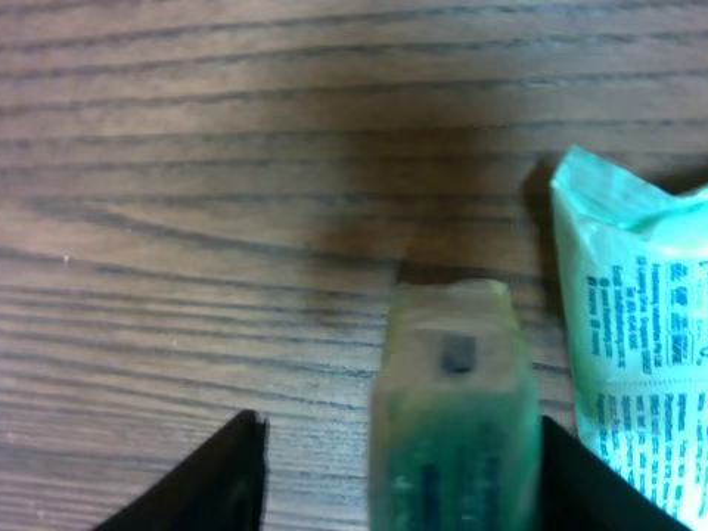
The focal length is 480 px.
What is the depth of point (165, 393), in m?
0.129
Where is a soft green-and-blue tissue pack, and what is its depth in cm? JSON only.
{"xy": [455, 432], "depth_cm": 6.9}
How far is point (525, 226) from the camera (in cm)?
10.9
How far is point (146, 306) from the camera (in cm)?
12.2
